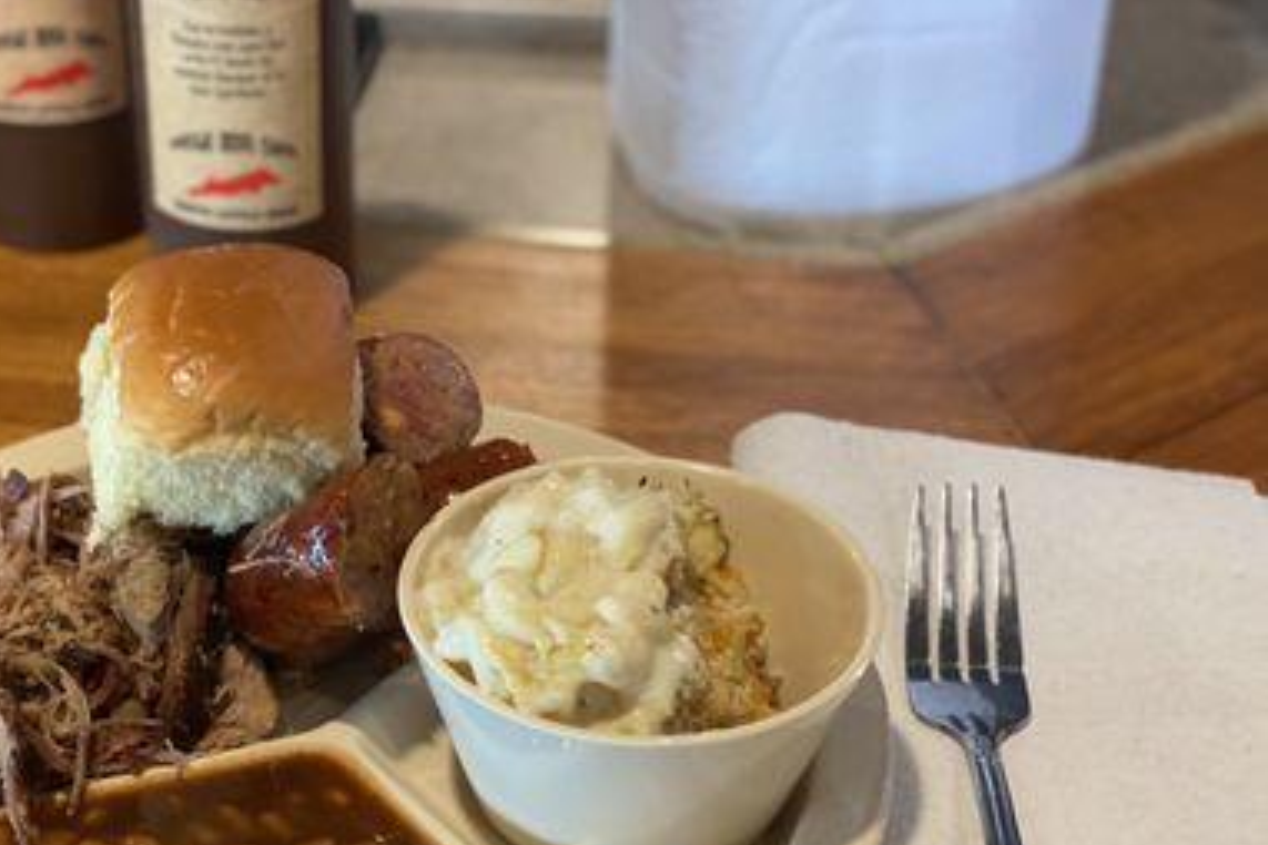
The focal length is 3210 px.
The span of the slider bun from edge to edge is 6.2 cm.
To fit around the white ceramic bowl, the fingers should spread 9.2 cm.
The segment joining the white ceramic bowl @ (667, 770) and the slider bun @ (221, 387) has a length of 13.3 cm.
